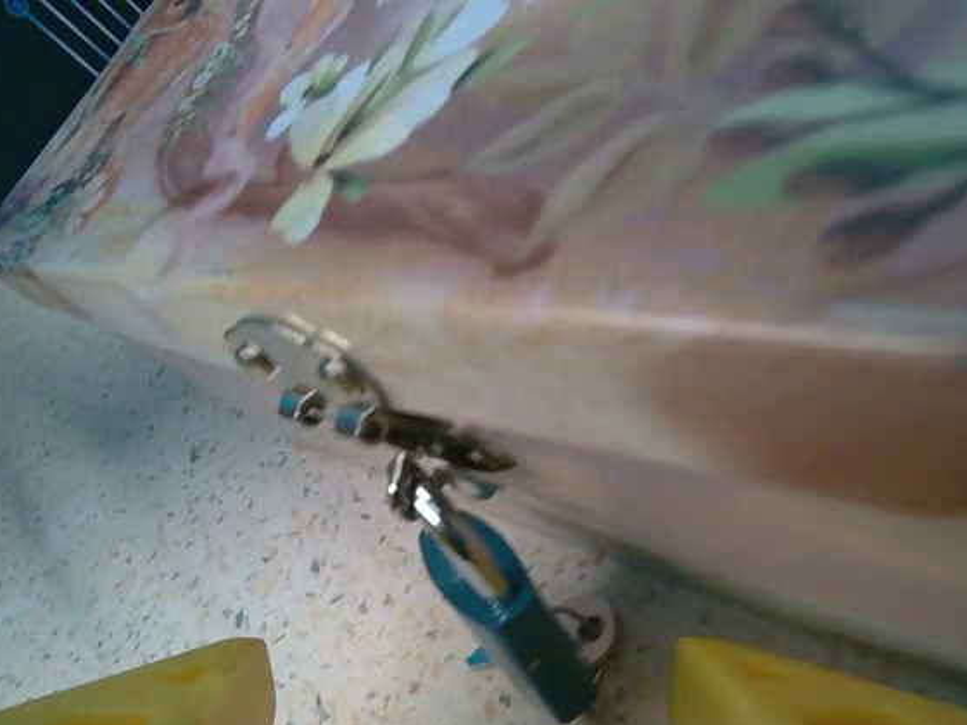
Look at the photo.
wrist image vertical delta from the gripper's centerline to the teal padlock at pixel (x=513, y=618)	up: 1.4 cm
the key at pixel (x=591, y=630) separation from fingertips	3.3 cm
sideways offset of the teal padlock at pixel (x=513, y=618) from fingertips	right: 0.5 cm
